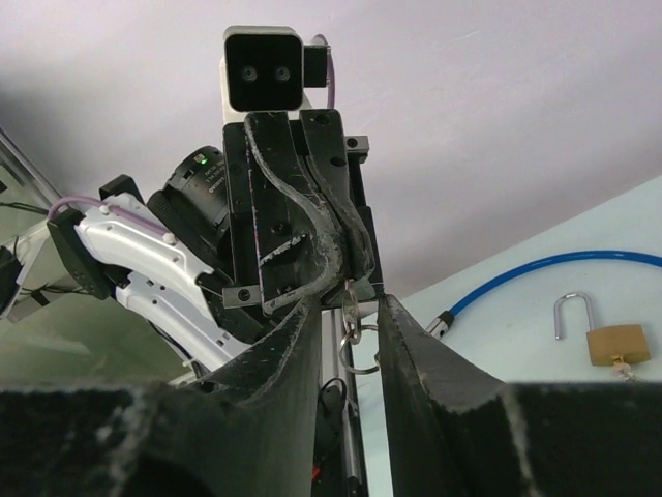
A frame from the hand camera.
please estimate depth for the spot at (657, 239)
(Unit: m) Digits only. 0.582
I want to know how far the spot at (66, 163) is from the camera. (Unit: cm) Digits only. 73.3
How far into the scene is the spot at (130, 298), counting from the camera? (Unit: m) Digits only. 0.501
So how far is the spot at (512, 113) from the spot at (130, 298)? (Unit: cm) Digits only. 61.9
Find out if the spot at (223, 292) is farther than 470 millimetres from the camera no
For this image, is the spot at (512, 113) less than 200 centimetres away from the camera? yes
